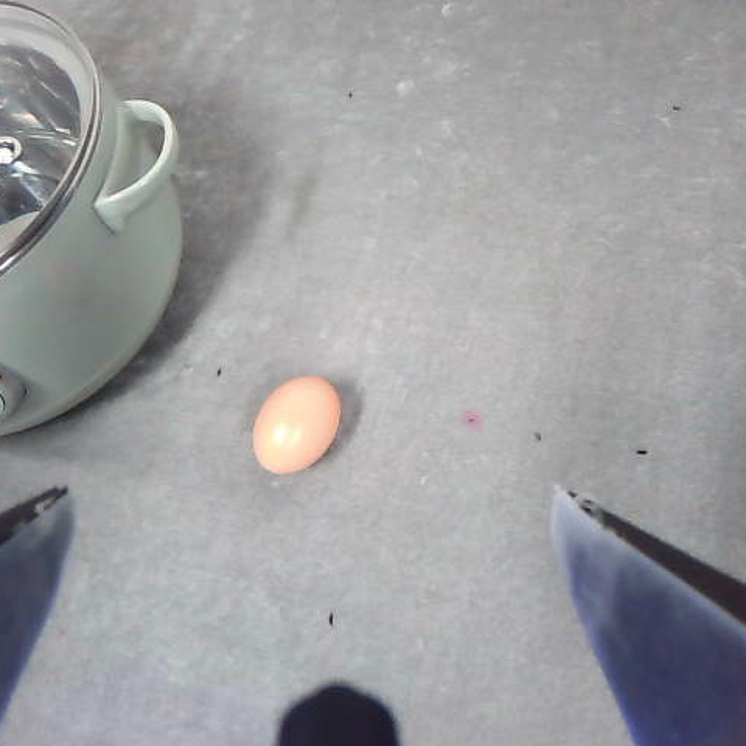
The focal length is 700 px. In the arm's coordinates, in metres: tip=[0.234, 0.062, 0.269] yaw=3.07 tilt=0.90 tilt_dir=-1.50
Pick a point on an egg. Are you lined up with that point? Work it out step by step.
Egg: at (296, 423)
Spot straight below the gripper: (411, 688)
Error right in the image ~ -0.054 m
Error up in the image ~ 0.125 m
Image right, in the arm's axes = (cos(yaw), sin(yaw)) = (cos(3.07), sin(3.07)) = (-0.997, 0.072)
Image up, in the arm's axes = (-sin(yaw), cos(yaw)) = (-0.072, -0.997)
Move = error right * image right + error up * image up = -0.054 * (-0.997, 0.072) + 0.125 * (-0.072, -0.997) = (0.045, -0.129) m
New position = tip + move = (0.234, 0.062) + (0.045, -0.129) = (0.279, -0.067) m
Distance to move = sqrt(0.045**2 + (-0.129)**2) = 0.137 m
Lined up (within 0.02 m)? 0.137 >= 0.02, so no
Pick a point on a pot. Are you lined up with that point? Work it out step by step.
Pot: at (6, 311)
Spot straight below the gripper: (411, 688)
Error right in the image ~ -0.184 m
Error up in the image ~ 0.157 m
Image right, in the arm's axes = (cos(yaw), sin(yaw)) = (cos(3.07), sin(3.07)) = (-0.997, 0.072)
Image up, in the arm's axes = (-sin(yaw), cos(yaw)) = (-0.072, -0.997)
Move = error right * image right + error up * image up = -0.184 * (-0.997, 0.072) + 0.157 * (-0.072, -0.997) = (0.172, -0.170) m
New position = tip + move = (0.234, 0.062) + (0.172, -0.170) = (0.406, -0.108) m
Distance to move = sqrt(0.172**2 + (-0.170)**2) = 0.242 m
Lined up (within 0.02 m)? 0.242 >= 0.02, so no
